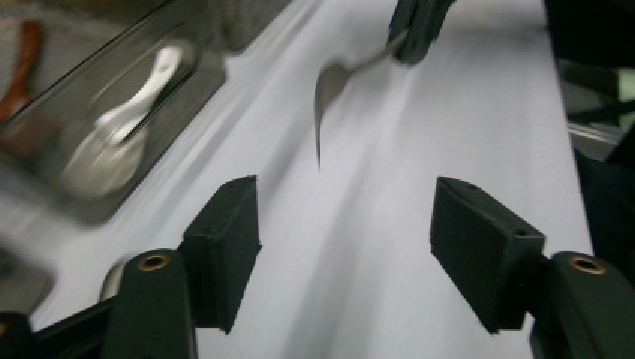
What's the depth to pixel 268,344?
Approx. 15 cm

Which has more distance from the camera: pixel 587,217 or pixel 169,281?
Pixel 587,217

From the camera, how far is pixel 92,332?
Approx. 6 cm

What's the z-distance of pixel 445,30 from the camera?
Approx. 32 cm

Determine the distance from pixel 169,281 to pixel 268,344.
Approx. 10 cm

How much farther into the scene does pixel 520,83 lie than pixel 343,283?
Approx. 11 cm

